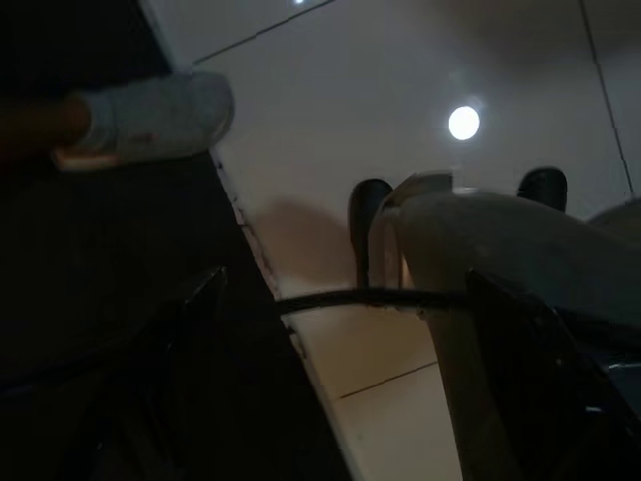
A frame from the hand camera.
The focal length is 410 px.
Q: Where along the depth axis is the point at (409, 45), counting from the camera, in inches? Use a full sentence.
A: The distance between the lens and the point at (409, 45) is 22.1 inches.
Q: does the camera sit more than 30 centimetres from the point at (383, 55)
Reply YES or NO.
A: YES
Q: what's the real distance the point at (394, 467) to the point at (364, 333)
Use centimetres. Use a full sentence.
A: The point at (364, 333) lies at a distance from the point at (394, 467) of about 24.2 centimetres.
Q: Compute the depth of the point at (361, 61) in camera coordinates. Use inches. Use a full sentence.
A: The distance from the camera to the point at (361, 61) is 22.2 inches.
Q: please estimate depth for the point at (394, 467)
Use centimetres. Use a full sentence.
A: Along the camera's viewing axis, the point at (394, 467) is 65.3 centimetres out.
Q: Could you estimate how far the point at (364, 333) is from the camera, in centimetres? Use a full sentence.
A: The point at (364, 333) is at a depth of 62.0 centimetres.
